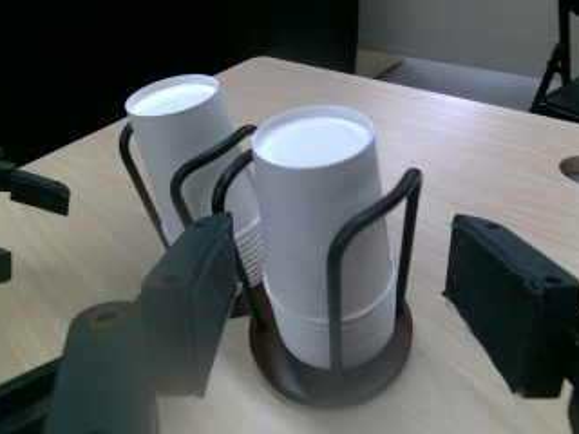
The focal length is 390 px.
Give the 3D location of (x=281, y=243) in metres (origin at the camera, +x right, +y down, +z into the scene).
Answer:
(-0.004, 0.012, 0.185)

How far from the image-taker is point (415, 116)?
18.66 inches

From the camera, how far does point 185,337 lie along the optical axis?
71mm

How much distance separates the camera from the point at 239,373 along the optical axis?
0.835ft

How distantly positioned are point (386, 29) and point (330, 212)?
6.188ft

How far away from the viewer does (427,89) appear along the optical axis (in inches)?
79.44

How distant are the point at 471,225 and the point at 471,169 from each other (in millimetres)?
324

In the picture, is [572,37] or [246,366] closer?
[246,366]

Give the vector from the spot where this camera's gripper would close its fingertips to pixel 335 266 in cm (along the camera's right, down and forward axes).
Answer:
(0.5, 1.4, 4.8)

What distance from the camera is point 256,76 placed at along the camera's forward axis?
0.64 m

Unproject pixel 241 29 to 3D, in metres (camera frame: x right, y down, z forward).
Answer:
(-0.128, -0.503, 1.057)

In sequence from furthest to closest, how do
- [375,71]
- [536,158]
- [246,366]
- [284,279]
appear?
[375,71] → [536,158] → [246,366] → [284,279]

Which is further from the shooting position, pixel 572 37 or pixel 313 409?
pixel 572 37

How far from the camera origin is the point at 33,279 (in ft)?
1.16

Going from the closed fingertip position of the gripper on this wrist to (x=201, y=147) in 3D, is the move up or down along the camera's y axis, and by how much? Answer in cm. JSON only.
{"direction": "up", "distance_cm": 4.5}

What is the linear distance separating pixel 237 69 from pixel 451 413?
2.022 ft

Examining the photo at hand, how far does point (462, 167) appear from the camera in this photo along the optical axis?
38.5 cm

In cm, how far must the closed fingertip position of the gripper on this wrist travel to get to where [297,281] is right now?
8.5

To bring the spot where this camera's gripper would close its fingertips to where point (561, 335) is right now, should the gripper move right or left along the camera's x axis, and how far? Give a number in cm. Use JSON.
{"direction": "right", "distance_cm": 3.4}

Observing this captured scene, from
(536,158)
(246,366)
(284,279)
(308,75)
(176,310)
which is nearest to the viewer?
(176,310)

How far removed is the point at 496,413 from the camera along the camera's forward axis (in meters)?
0.21

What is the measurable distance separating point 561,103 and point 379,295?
3.175 feet

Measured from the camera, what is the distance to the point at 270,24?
112.6cm

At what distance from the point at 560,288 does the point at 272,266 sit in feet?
0.50

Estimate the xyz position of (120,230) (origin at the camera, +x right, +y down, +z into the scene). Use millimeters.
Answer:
(-163, 13, 388)

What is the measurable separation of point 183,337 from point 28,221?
1.433 feet

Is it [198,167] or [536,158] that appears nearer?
[198,167]
